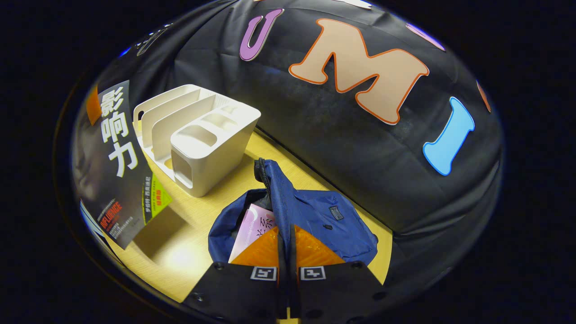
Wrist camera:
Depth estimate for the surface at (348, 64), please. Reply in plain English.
It's about 0.278 m away.
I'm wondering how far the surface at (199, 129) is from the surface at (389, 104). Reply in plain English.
Straight line: 0.492 m.
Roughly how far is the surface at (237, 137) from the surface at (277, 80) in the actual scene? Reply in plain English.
About 0.307 m apart.
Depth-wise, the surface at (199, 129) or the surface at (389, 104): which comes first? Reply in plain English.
The surface at (199, 129) is nearer the lens.
